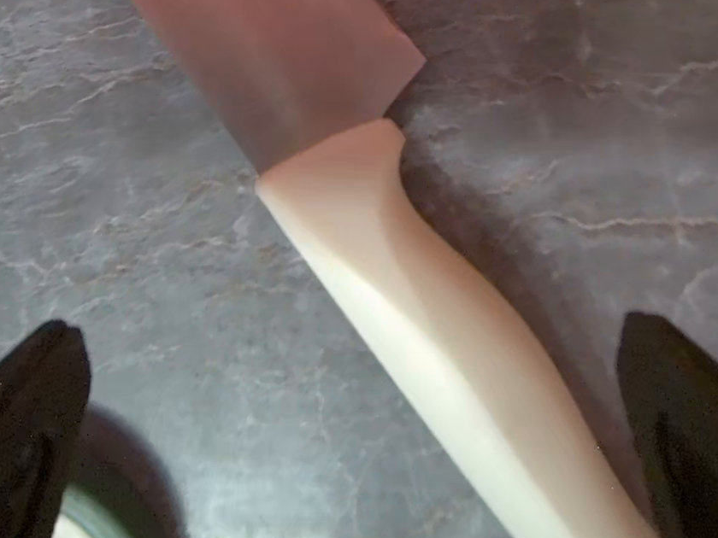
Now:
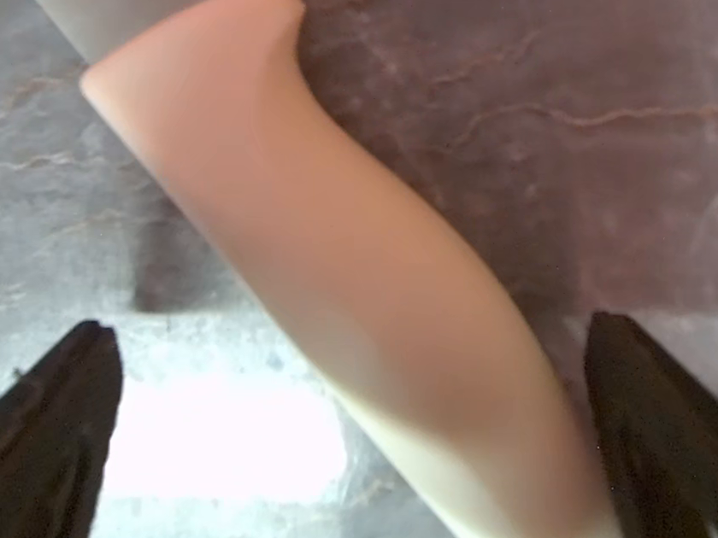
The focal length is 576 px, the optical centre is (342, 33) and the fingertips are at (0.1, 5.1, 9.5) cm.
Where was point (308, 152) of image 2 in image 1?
[410, 236]
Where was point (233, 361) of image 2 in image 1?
[333, 407]
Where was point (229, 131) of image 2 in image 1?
[359, 224]
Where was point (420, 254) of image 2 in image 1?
[485, 315]
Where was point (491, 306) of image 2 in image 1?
[532, 355]
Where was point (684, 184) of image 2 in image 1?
[663, 276]
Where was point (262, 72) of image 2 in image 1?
[383, 179]
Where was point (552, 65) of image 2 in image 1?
[568, 185]
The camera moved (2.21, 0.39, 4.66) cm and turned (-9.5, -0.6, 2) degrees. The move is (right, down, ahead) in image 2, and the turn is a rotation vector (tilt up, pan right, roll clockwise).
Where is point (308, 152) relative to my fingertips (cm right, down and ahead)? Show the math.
Same point in image 1: (410, 236)
Lens distortion: small
Corrected for the turn = (410, 236) rotated by (9.5, 0.6, -2) degrees = (418, 131)
Disparity in x = 418 - 308 = 110 px
Pixels from centre = 418 - 342 = 76 px
Depth = (focal length * move right - pixels from centre * move ahead) / disparity = (576 * 2.21 - 76 * 4.66) / 110 = (1272.96 - 354.16) / 110 = 918.8 / 110 = 8.4 cm
Right of the camera = (x - centre x) * depth / focal length = (308 - 342) * 8.4 / 576 = -0.5 cm
Down from the camera = (y - centre y) * depth / focal length = (152 - 33) * 8.4 / 576 = 1.7 cm
From the fingertips = (right, down, depth) - fingertips = (-0.5, 1.7, 8.4) - (0.1, 5.1, 9.5) = (-0.6, -3.4, -1.1) cm
Between the fingers? no
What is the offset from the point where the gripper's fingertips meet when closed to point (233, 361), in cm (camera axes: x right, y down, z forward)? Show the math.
Same point in image 1: (333, 407)
Lens distortion: small
Corrected for the turn = (333, 407) rotated by (9.5, 0.6, -2) degrees = (350, 283)
Disparity in x = 350 - 233 = 117 px
Pixels from centre = 350 - 342 = 8 px
Depth = (focal length * move right - pixels from centre * move ahead) / disparity = (576 * 2.21 - 8 * 4.66) / 117 = (1272.96 - 37.28) / 117 = 1235.68 / 117 = 10.6 cm
Right of the camera ≈ -2.0 cm
Down from the camera ≈ 5.7 cm
From the fingertips = (right, down, depth) - fingertips = (-2.0, 5.7, 10.6) - (0.1, 5.1, 9.5) = (-2.1, 0.6, 1.1) cm
Between the fingers? maybe
